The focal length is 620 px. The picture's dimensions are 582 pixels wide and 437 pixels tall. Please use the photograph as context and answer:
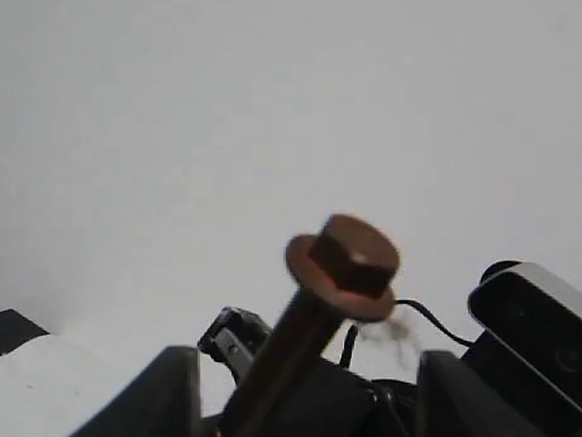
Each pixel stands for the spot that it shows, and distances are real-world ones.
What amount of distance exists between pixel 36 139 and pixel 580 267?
643mm

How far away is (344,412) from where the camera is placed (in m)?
0.176

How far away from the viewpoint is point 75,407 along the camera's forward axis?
2.243 ft

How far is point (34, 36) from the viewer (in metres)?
0.764

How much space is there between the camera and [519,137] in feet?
1.994

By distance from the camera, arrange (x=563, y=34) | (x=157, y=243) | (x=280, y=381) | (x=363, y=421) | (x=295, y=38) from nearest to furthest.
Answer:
(x=280, y=381) < (x=363, y=421) < (x=563, y=34) < (x=295, y=38) < (x=157, y=243)

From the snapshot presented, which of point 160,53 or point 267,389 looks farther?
point 160,53

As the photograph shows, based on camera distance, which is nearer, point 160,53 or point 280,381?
point 280,381

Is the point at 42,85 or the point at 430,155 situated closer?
the point at 430,155

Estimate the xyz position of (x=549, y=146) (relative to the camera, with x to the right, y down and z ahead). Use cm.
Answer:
(24.8, -6.9, 60.0)

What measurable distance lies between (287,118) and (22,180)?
0.364 metres

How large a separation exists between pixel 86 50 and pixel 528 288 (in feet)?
2.199

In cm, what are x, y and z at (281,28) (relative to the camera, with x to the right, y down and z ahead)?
(-1.0, -20.2, 66.8)

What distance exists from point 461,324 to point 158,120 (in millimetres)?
411

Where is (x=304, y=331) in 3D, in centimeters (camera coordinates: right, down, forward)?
(0.3, 2.5, 13.9)

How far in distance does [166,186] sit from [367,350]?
0.994 feet

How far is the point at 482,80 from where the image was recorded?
60.9 centimetres

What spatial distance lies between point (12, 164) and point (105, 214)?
0.468ft

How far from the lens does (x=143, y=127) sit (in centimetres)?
74.4

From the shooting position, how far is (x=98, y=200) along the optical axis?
778 mm

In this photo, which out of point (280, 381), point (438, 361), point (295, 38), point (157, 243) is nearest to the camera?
point (438, 361)

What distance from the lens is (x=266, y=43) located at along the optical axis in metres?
0.677

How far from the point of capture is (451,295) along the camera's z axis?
2.147ft
